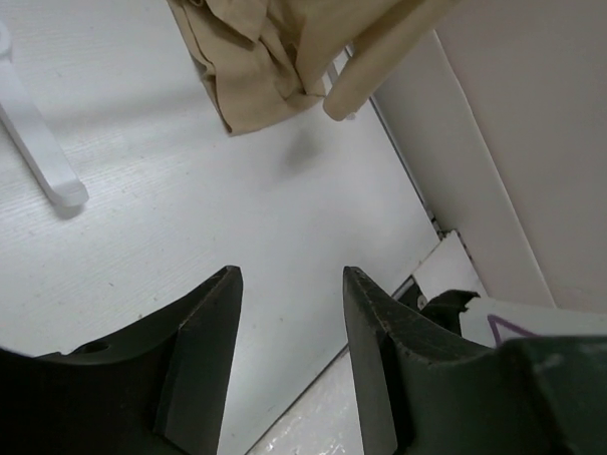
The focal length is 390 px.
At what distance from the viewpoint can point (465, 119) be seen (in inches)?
28.59

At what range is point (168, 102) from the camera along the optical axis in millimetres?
508

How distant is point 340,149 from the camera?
2.264 ft

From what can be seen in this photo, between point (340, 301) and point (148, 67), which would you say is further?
point (340, 301)

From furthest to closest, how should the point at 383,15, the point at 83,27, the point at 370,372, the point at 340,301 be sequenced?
1. the point at 340,301
2. the point at 383,15
3. the point at 83,27
4. the point at 370,372

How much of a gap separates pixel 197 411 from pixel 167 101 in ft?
1.600

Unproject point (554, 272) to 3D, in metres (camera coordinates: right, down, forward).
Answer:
(0.483, 0.086, 0.746)

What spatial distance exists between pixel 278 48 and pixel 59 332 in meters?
0.491

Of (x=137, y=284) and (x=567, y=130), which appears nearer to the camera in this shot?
(x=137, y=284)

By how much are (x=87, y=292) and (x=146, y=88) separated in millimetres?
260

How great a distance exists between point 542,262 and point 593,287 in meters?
0.092

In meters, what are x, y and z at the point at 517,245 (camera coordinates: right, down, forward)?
(0.422, 0.035, 0.767)

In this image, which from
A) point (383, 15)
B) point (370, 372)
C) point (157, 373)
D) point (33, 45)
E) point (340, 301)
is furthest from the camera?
point (340, 301)

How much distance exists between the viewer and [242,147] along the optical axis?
0.564 metres

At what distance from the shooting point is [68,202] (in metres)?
0.396

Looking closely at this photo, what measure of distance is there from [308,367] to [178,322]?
0.493m

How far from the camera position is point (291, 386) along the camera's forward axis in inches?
20.69

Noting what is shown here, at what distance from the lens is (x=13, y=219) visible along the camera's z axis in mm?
380

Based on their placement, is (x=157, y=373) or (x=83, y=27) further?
(x=83, y=27)

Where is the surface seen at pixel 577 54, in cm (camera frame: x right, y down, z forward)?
(41.1, -25.9, 58.1)

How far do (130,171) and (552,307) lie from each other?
31.75 inches

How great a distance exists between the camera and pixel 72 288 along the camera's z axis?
398 mm

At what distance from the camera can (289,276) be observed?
0.563 m
